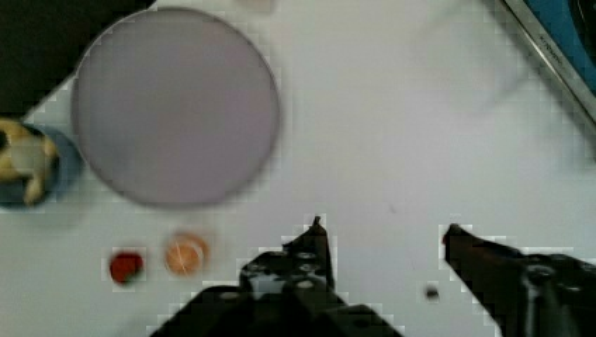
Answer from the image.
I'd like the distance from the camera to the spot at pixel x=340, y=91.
54.3 cm
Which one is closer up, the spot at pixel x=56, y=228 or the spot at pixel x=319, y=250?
The spot at pixel x=319, y=250
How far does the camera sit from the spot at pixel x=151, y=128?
53.0 cm
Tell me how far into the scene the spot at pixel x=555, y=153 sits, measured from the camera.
53.1 cm
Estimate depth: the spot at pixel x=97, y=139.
52.5 cm
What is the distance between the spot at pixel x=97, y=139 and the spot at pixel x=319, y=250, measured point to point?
46.9 cm
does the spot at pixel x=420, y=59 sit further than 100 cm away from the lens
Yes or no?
No
